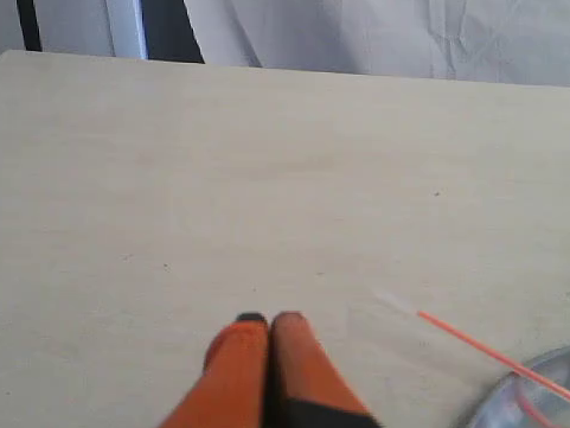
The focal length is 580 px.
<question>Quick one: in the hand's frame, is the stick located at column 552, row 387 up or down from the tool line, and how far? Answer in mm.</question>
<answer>128 down</answer>
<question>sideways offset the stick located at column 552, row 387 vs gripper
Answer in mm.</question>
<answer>147 right</answer>
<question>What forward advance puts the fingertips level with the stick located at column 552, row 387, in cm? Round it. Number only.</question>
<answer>15</answer>
